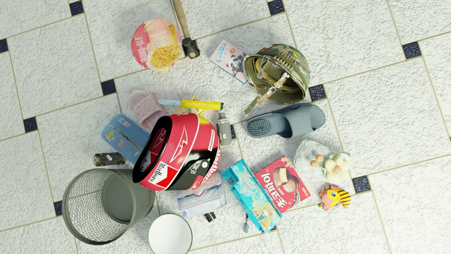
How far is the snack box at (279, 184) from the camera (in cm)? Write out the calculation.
Edge pixels: (269, 164), (295, 204)
Real span ≈ 15.9 cm
Span in the image = sqrt((295 - 269)^2 + (204 - 164)^2) = 48 px
Focal length ≈ 320 px
Depth = focal length * real span / span in the image = 320 * 15.9 / 48 = 106.0 cm
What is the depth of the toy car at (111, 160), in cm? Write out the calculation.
Edge pixels: (92, 161), (125, 158)
Real span ≈ 11.8 cm
Span in the image = sqrt((125 - 92)^2 + (161 - 158)^2) = 33 px
Depth = focal length * real span / span in the image = 320 * 11.8 / 33 = 114.4 cm
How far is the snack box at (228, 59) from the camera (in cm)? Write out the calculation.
Edge pixels: (211, 55), (247, 81)
Real span ≈ 15.2 cm
Span in the image = sqrt((247 - 211)^2 + (81 - 55)^2) = 44 px
Depth = focal length * real span / span in the image = 320 * 15.2 / 44 = 110.5 cm
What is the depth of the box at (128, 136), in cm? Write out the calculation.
Edge pixels: (104, 126), (140, 154)
Real span ≈ 15.8 cm
Span in the image = sqrt((140 - 104)^2 + (154 - 126)^2) = 46 px
Depth = focal length * real span / span in the image = 320 * 15.8 / 46 = 109.9 cm
